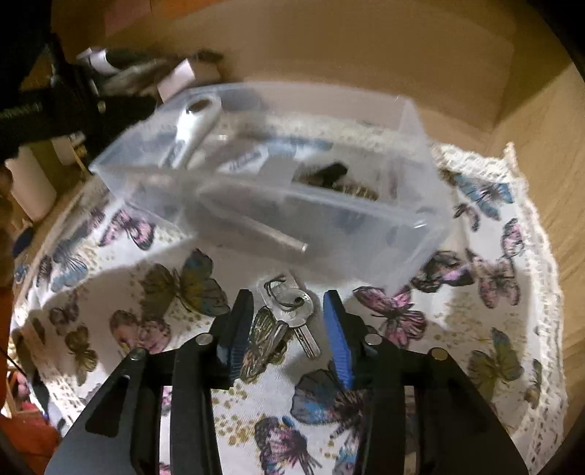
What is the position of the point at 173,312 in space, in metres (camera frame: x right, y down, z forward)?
(-0.078, 0.049, 0.136)

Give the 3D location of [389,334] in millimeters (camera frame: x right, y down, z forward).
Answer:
(64, 57, 121)

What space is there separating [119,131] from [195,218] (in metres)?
0.08

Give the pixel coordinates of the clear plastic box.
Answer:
(409,223)

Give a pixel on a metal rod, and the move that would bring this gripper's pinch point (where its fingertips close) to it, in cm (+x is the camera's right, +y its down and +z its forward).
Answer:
[279,236], offset (-0.5, -4.0, -0.2)

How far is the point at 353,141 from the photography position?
0.763 feet

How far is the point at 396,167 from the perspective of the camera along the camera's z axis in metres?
0.20

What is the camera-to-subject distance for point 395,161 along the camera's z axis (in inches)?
8.20

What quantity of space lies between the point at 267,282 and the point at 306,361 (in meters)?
0.06

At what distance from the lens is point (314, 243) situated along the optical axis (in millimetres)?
120

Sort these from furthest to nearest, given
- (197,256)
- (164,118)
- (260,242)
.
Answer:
1. (164,118)
2. (197,256)
3. (260,242)

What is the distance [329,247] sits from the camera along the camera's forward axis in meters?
0.12

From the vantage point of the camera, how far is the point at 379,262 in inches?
4.50

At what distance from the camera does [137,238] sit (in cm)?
17.4

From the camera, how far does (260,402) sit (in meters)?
0.10

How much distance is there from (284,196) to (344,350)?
0.07m

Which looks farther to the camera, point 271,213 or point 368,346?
point 271,213

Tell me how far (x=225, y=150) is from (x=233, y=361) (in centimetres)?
23.4

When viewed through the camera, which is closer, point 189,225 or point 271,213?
point 271,213
